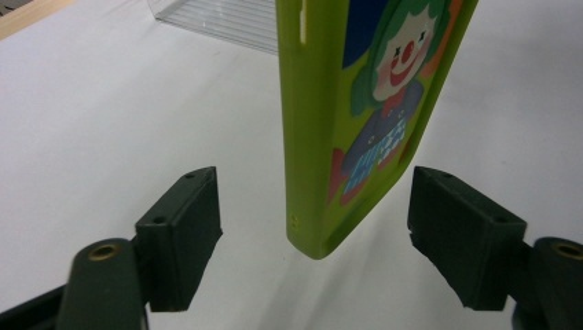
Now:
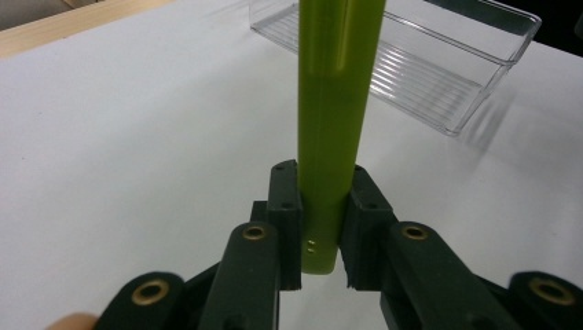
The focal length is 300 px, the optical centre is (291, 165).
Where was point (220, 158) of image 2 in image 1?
[138, 170]
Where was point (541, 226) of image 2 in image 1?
[492, 157]
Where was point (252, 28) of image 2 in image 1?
[156, 18]
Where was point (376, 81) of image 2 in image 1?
hidden
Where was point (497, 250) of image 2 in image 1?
hidden
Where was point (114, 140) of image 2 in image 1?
[12, 180]
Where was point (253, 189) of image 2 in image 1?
hidden
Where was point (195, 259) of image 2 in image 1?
hidden
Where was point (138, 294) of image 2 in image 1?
on the gripper
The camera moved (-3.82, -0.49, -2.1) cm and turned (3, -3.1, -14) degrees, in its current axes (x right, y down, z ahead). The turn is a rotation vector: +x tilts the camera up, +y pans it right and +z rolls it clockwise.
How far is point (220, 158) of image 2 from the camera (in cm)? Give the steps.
Same point in image 1: (138, 170)
Lens distortion: small
Corrected for the turn = (138, 170) rotated by (-3, 3.1, 14) degrees = (159, 151)
Shift in x = 159 - 220 = -61 px
Pixels from centre = 159 - 291 = -132 px
Depth = (focal length * move right - pixels from centre * move ahead) / shift = (300 * (-3.82) - (-132) * (-2.1)) / (-61) = (-1146 - 277.2) / (-61) = -1423.2 / (-61) = 23.3 cm
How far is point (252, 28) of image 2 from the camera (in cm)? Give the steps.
Same point in image 1: (156, 18)
Lens distortion: small
Corrected for the turn = (156, 18) rotated by (-3, 3.1, 14) degrees = (214, 15)
Shift in x = 214 - 252 = -38 px
Pixels from centre = 214 - 291 = -77 px
Depth = (focal length * move right - pixels from centre * move ahead) / shift = (300 * (-3.82) - (-77) * (-2.1)) / (-38) = (-1146 - 161.7) / (-38) = -1307.7 / (-38) = 34.4 cm
